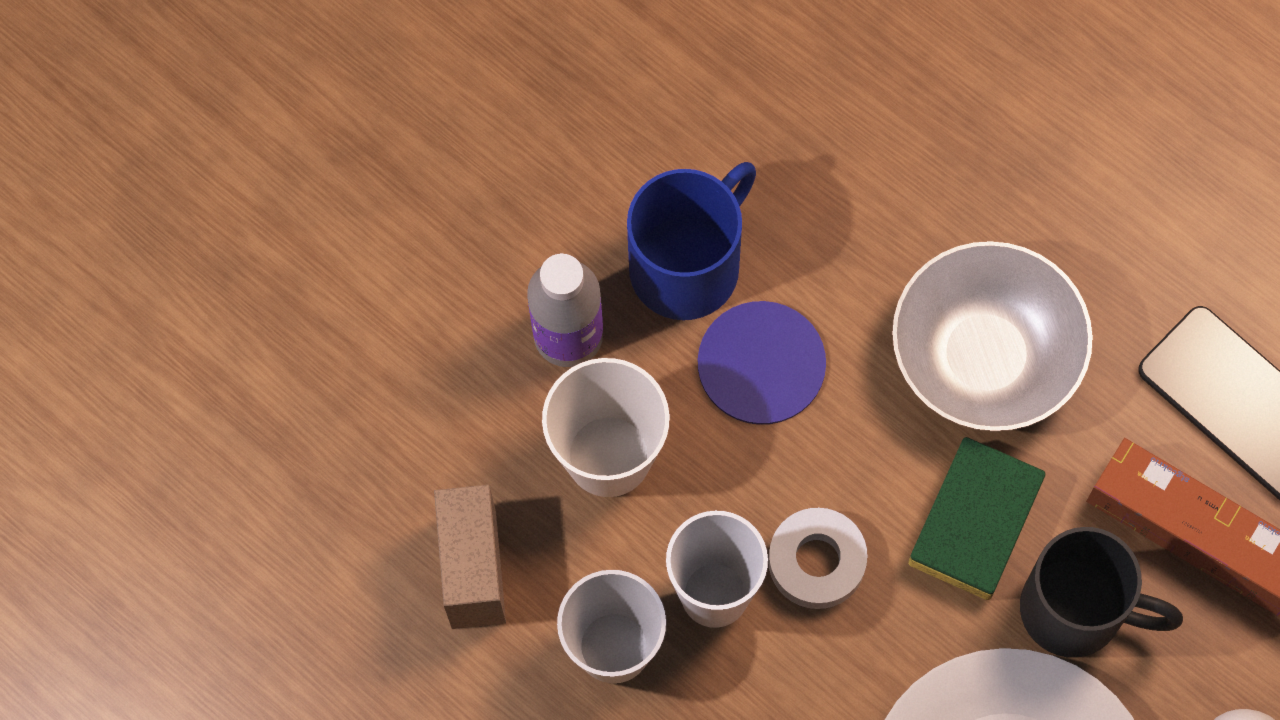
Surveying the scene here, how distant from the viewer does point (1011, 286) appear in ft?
6.708

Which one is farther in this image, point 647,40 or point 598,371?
point 647,40

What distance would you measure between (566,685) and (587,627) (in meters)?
0.044

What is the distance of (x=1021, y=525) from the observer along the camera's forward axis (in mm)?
1978

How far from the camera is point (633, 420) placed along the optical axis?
201.8 centimetres

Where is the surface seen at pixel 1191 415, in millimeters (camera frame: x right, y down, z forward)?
(402, 40, 2020)

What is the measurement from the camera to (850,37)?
2.125 metres

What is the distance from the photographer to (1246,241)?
2069mm

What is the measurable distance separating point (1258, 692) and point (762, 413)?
0.406 metres

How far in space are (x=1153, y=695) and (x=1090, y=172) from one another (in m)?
0.400

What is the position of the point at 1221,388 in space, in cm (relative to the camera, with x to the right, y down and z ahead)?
(42.5, 2.1, 202.5)

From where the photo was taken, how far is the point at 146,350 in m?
2.053

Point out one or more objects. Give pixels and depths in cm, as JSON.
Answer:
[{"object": "cup", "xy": [716, 566], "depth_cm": 199.3}]

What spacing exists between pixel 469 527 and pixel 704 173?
306 mm

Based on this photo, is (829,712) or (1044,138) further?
(1044,138)

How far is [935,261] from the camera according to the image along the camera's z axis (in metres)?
2.020

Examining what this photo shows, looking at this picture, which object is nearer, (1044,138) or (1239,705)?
(1239,705)

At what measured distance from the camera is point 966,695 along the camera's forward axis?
195.5 cm
